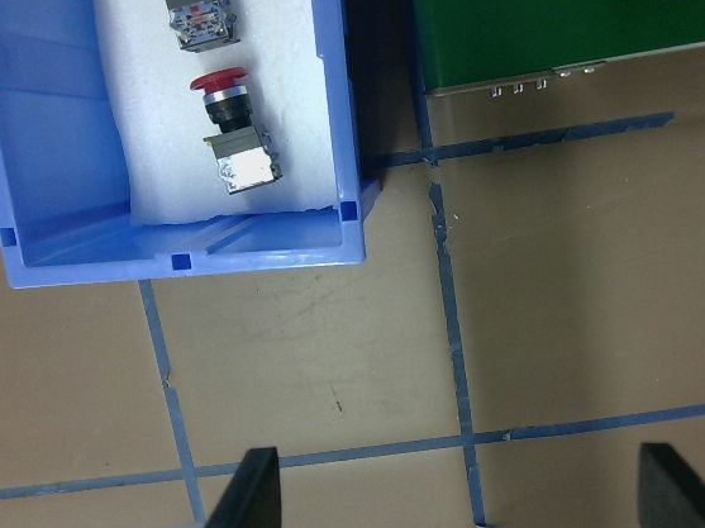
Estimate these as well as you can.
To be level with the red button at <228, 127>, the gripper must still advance twenty-five centimetres.
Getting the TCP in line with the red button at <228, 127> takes thirteen centimetres left and eleven centimetres up.
